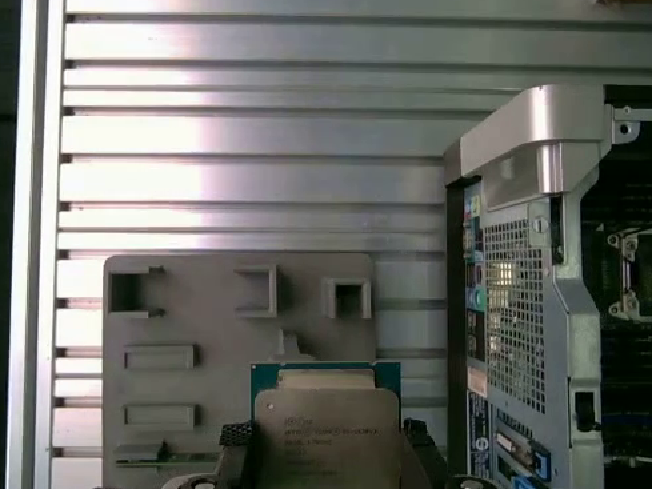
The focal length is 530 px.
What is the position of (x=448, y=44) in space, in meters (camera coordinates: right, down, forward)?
(0.104, -0.170, 0.453)

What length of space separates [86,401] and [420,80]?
1.255 feet

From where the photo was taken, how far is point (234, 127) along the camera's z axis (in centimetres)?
43.5

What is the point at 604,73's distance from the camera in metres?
0.462

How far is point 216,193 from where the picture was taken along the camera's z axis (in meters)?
0.432

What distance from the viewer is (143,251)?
426mm

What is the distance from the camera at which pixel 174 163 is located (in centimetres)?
43.0

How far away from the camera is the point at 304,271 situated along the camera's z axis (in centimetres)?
42.8

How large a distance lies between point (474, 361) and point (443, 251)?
0.092 m

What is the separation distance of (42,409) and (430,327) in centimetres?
32.1

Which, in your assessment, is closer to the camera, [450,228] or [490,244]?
[490,244]

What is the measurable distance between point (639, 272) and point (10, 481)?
529 millimetres

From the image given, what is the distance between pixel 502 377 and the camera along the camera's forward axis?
356mm

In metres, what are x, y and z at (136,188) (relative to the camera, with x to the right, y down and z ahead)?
(-0.156, -0.046, 0.427)

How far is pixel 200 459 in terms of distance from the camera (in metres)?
0.404

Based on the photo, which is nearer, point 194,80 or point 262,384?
point 262,384

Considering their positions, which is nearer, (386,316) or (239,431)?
(239,431)
